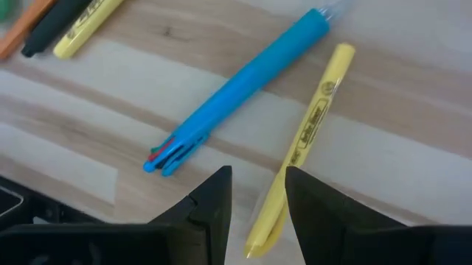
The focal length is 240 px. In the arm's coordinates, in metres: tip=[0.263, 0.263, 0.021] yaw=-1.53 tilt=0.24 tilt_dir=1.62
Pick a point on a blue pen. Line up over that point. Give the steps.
Blue pen: pixel (243, 82)
Where the gripper would land: (268, 148)
Gap right in the image ~ -0.013 m
Gap up in the image ~ 0.038 m
Image right, in the arm's axes = (cos(yaw), sin(yaw)) = (cos(-1.53), sin(-1.53)) = (0.041, -0.999)
Image up, in the arm's axes = (-sin(yaw), cos(yaw)) = (0.999, 0.041)
Move = gap right * image right + gap up * image up = -0.013 * (0.041, -0.999) + 0.038 * (0.999, 0.041) = (0.037, 0.015) m
Target = tip + move = (0.263, 0.263) + (0.037, 0.015) = (0.300, 0.278) m
Length of the move = sqrt(0.037**2 + 0.015**2) = 0.040 m
Lined up already (within 0.02 m)? 0.040 >= 0.02, so no
